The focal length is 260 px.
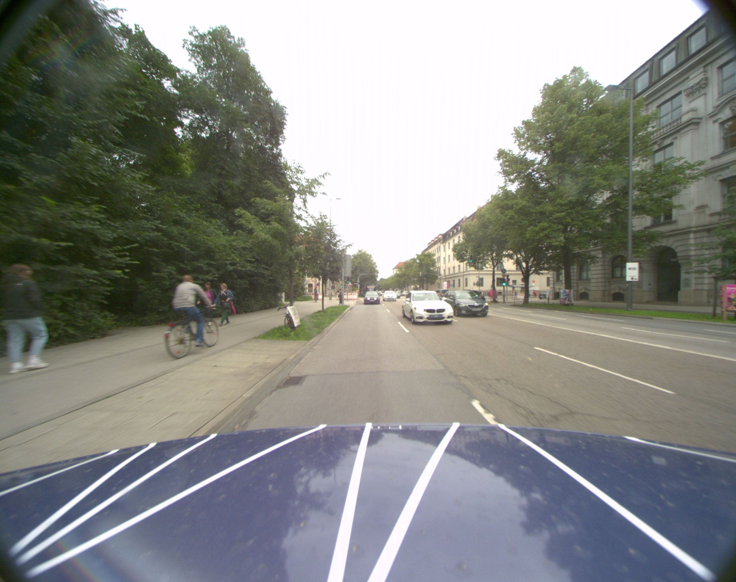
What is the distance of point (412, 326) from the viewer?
12502 millimetres

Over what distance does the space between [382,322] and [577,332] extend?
337 inches

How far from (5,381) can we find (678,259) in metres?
35.2

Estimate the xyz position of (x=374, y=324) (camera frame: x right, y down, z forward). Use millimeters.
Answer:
(292, 1640, 13661)

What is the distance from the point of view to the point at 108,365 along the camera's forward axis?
5202mm

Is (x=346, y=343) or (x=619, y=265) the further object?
(x=619, y=265)

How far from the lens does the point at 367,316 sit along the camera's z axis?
16571mm

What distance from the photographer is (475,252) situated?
2895 centimetres

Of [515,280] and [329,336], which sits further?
[515,280]

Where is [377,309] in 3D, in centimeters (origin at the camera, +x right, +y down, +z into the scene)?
(78, 149, 2463)

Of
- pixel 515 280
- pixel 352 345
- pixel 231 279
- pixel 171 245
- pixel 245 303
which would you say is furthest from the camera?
pixel 515 280

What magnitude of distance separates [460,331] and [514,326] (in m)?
2.95

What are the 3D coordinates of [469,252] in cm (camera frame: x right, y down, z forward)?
(1326, -552, 3426)

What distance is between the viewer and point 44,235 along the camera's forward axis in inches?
230

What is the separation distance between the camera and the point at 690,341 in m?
8.76

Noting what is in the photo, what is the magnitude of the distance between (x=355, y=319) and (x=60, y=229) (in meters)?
11.5

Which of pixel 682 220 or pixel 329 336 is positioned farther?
pixel 682 220

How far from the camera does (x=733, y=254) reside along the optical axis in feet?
40.3

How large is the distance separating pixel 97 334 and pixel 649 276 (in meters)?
37.5

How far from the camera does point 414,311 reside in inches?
483

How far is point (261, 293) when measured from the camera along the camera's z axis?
731 inches

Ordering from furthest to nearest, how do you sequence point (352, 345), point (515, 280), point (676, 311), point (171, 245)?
point (515, 280) > point (676, 311) > point (171, 245) > point (352, 345)

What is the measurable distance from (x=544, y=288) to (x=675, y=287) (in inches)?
1731
